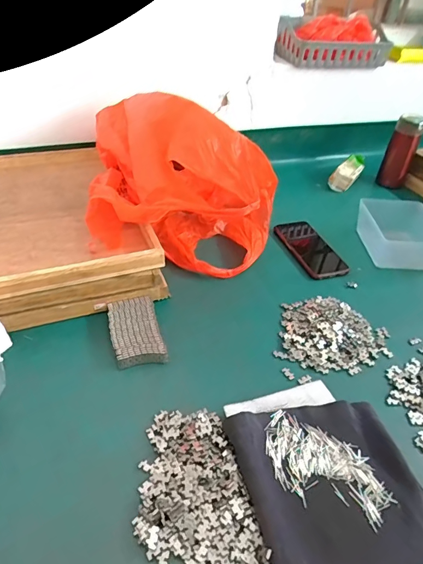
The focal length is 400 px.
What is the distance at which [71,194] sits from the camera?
71.5 cm

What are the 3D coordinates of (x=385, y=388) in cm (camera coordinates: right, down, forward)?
(22.4, 13.8, 51.8)

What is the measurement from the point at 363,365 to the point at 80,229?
46.3 cm

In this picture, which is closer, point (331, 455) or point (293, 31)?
point (331, 455)

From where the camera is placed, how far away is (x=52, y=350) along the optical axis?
0.529 metres

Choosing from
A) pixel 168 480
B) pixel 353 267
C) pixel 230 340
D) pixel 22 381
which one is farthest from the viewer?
pixel 353 267

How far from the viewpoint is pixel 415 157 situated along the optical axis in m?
0.924

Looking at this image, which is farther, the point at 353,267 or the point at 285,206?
the point at 285,206

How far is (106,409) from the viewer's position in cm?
47.2

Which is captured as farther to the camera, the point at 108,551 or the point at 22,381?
the point at 22,381

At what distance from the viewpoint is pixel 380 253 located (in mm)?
733

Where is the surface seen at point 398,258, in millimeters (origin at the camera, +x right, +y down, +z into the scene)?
(335, -43, 721)

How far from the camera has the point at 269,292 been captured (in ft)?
2.121

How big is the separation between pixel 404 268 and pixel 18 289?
0.634 m

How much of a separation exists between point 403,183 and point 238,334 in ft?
2.124

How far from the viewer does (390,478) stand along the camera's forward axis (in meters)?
0.416

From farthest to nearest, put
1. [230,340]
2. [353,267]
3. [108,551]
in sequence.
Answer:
[353,267] > [230,340] > [108,551]

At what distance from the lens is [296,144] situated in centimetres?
102.0

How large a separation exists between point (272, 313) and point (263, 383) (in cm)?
12.6

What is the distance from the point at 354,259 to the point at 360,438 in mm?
377

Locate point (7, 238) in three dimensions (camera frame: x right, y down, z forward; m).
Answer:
(-0.306, -0.065, 0.601)

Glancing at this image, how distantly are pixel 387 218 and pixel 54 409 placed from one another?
0.673 m

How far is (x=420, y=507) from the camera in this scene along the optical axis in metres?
0.398
